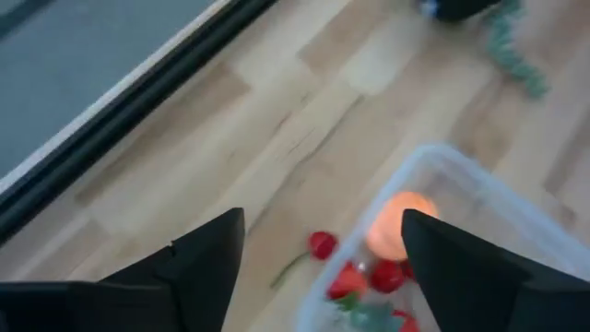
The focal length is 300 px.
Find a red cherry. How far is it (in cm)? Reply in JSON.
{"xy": [388, 278], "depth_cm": 25.4}
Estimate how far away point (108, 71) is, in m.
1.157
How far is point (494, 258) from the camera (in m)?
0.068
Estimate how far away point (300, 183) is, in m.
0.297
